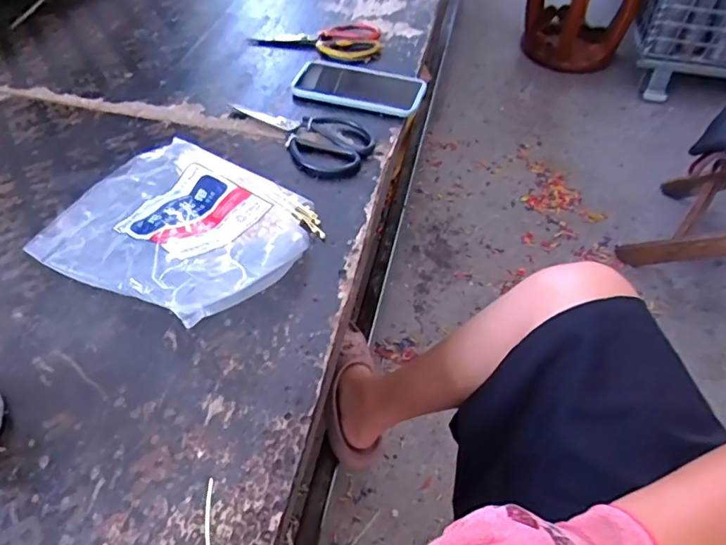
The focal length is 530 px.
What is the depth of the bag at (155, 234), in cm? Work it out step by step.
Endpoints: (25, 251), (324, 234)
Actual size ≈ 29.4 cm
Size in pixels = √((324 − 25)² + (251 − 234)²) = 299 px
Depth = focal length × actual size ÷ size in pixels = 530 × 29.4 ÷ 299 = 52.1 cm
